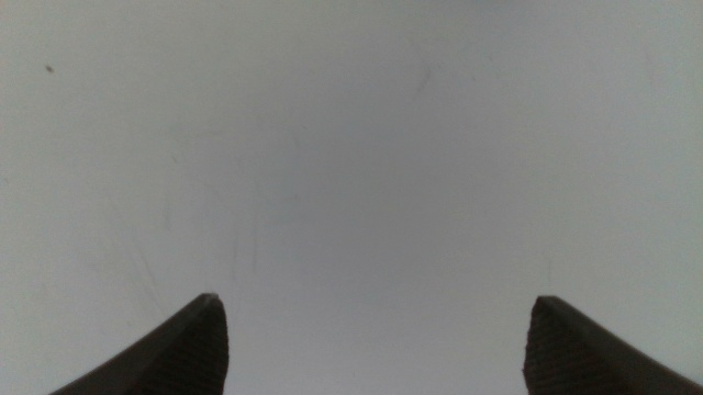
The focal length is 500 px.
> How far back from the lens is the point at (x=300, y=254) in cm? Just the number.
27.5
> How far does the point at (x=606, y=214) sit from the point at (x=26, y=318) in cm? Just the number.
32.6
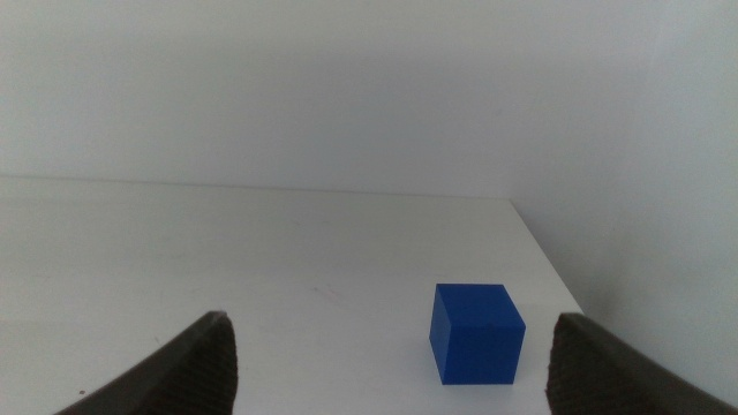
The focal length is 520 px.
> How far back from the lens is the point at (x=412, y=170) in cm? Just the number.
64.6
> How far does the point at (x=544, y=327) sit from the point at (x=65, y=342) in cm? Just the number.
36.4
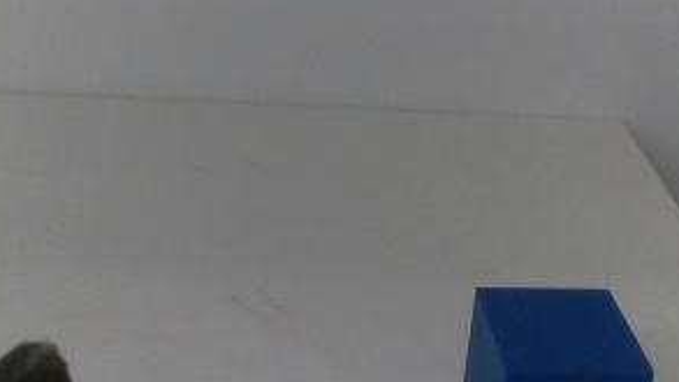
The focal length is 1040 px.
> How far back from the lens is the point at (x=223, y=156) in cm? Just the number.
58.6
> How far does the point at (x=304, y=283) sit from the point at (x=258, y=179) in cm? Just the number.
10.6
